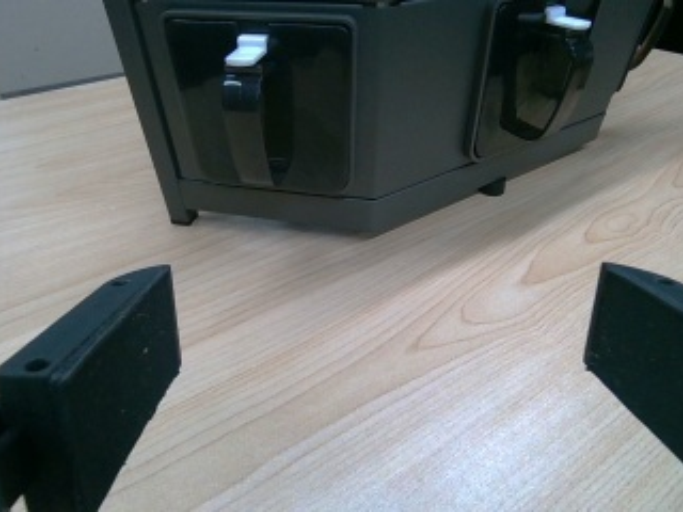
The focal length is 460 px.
Q1. I'm trying to tell which is farther from the camera, the spot at pixel (521, 308) or the spot at pixel (677, 378).
A1. the spot at pixel (521, 308)

Q2. what is distance of the spot at pixel (13, 118) to the camera
A2. 39.9 cm

Q3. Tell me how far into the scene the spot at pixel (205, 359) sits, measured from the camera.
A3. 18.5 cm

